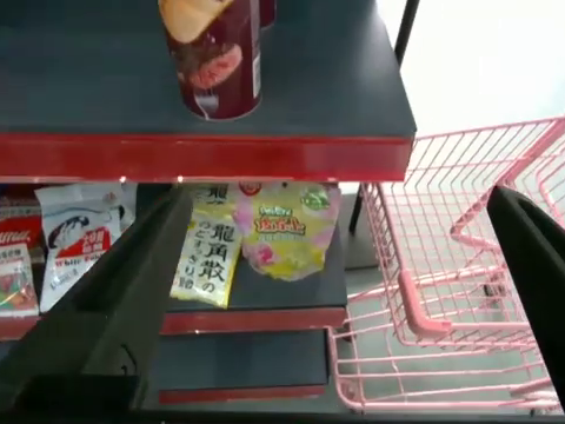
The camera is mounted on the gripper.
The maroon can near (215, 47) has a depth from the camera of ten inches.
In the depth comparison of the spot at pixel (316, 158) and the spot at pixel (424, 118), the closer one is the spot at pixel (316, 158).
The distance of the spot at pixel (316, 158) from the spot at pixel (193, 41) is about five inches.
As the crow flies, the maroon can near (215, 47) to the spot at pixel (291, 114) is three inches.
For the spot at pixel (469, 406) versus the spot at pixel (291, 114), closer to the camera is the spot at pixel (291, 114).
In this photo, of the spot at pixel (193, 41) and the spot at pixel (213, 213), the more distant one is the spot at pixel (213, 213).
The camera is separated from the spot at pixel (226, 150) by twelve inches.
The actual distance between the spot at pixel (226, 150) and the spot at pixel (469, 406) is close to forty-one inches.
